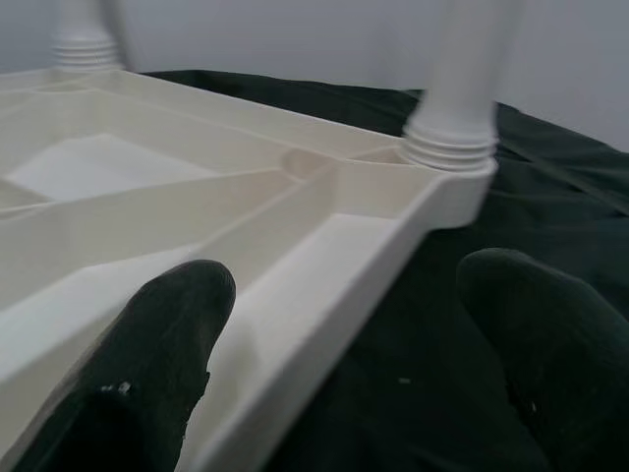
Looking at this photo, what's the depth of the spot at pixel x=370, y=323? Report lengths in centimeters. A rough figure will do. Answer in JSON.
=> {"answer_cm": 16}
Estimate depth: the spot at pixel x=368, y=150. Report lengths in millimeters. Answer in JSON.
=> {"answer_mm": 253}
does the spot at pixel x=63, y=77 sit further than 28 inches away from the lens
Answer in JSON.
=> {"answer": false}
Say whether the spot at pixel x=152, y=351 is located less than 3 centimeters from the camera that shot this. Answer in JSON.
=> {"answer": false}
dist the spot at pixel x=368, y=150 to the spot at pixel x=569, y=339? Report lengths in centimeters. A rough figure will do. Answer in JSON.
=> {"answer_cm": 20}
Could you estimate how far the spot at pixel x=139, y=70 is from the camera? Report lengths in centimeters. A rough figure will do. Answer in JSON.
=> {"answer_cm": 36}
